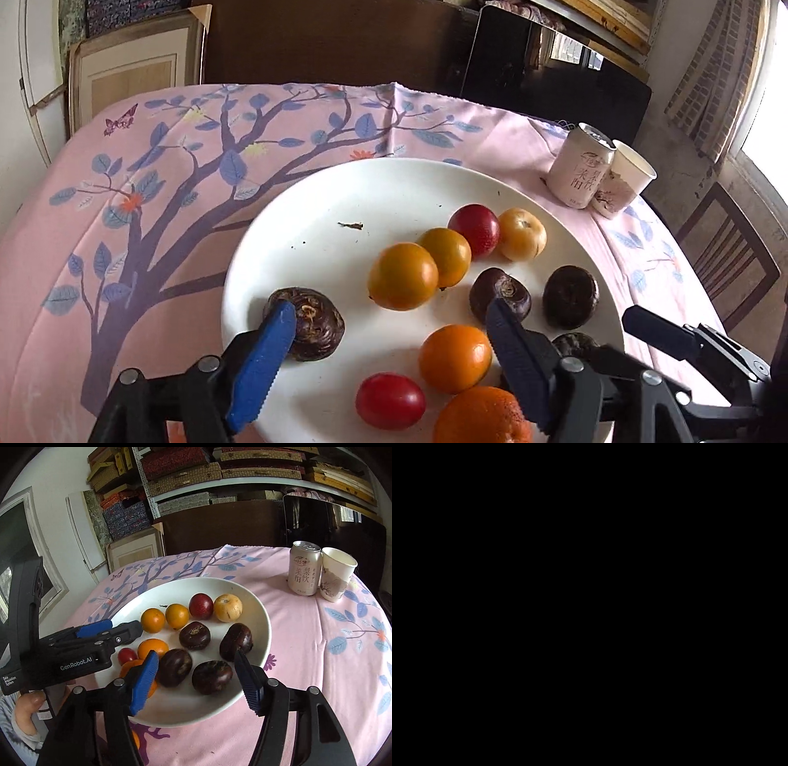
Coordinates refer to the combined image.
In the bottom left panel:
Query: What's the straight distance from the surface at x=187, y=678 over to the pink floral tablecloth at pixel x=318, y=643? Measure in cm. Just the number.
Result: 18.0
Query: camera to the surface at x=214, y=567 longer than camera to the pink floral tablecloth at pixel x=318, y=643? Return a boolean.
Result: true
Query: I want the depth gap: how far behind the surface at x=284, y=684 is the surface at x=167, y=523? Measure in cm. Just the number.
Result: 82.3
Query: Is the gap between the camera and the surface at x=134, y=698 smaller than 3 cm? Return a boolean.
Result: false
Query: What's the 3D distance the surface at x=153, y=520 to the surface at x=167, y=523? Measure in cm. Just the number.
Result: 20.3
